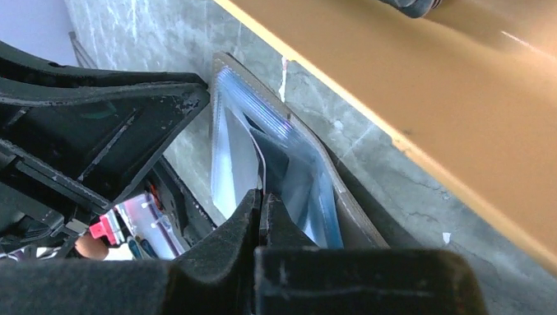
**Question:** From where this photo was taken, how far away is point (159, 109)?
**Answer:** Approx. 19 cm.

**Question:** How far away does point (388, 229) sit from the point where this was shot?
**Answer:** Approx. 13 cm.

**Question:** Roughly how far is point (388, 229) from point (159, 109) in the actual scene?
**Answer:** Approx. 13 cm.

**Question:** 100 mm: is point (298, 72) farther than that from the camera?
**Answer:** Yes.

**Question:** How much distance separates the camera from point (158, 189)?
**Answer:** Approx. 40 cm.

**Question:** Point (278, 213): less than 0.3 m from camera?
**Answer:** Yes.

